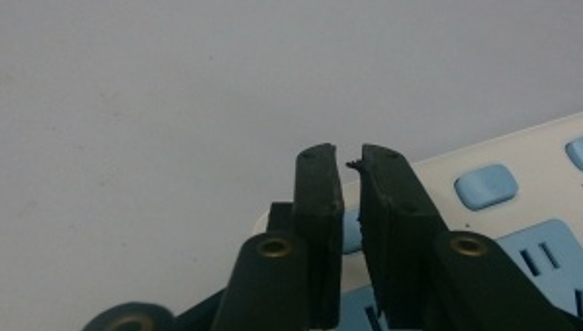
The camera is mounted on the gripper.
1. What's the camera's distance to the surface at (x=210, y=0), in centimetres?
21.8 cm.
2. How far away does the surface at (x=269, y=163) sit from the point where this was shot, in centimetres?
17.1 cm.
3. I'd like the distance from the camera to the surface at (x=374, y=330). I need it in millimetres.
111 mm.
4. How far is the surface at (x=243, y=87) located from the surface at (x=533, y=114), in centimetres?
12.8 cm.
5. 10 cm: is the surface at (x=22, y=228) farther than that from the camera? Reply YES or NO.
YES.
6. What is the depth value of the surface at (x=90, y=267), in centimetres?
15.1 cm.
